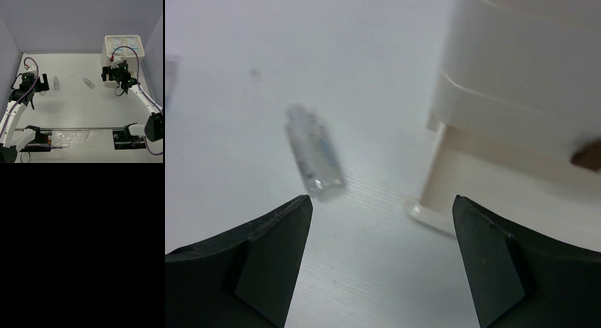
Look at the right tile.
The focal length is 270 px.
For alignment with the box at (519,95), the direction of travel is right.
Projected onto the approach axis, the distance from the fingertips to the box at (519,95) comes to 6.6 centimeters.
